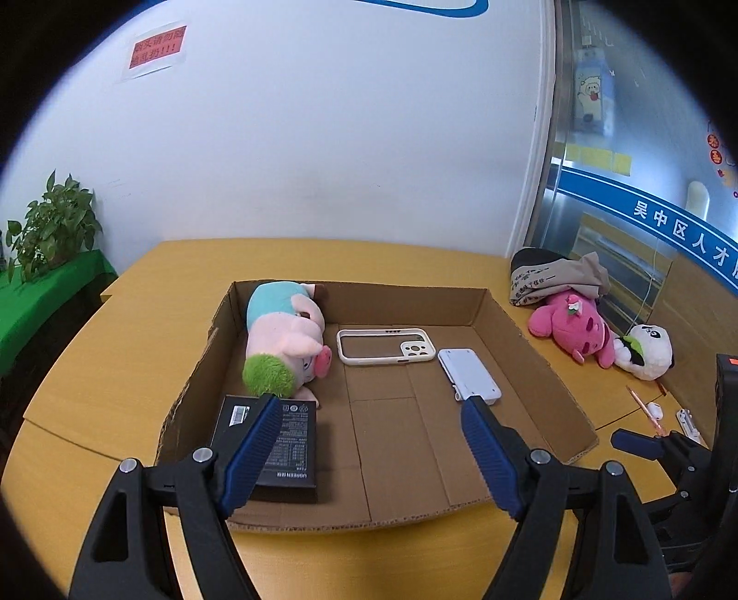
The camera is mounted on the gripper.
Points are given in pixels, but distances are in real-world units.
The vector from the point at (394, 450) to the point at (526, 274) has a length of 0.612 metres.
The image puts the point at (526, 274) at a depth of 0.680 metres.
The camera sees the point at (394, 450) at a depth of 0.295 metres.
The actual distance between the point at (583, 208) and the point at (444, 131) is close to 0.563 metres.
